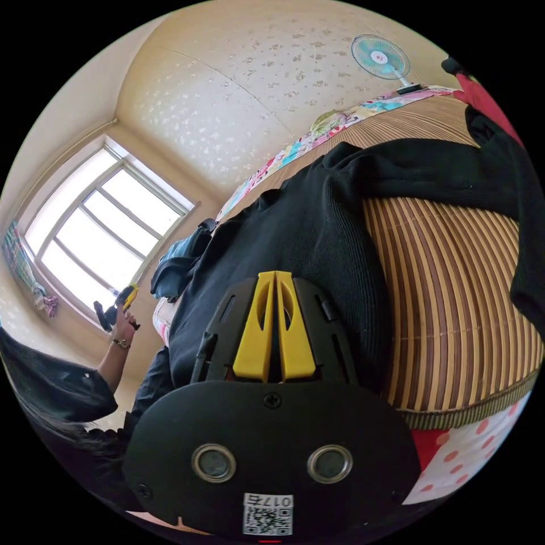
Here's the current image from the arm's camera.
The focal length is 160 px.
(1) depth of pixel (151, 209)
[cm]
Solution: 150
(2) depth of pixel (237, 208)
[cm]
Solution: 83
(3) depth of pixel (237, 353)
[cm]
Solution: 6
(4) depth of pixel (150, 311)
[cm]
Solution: 129
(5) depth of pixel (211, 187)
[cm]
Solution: 174
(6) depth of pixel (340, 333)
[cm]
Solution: 7
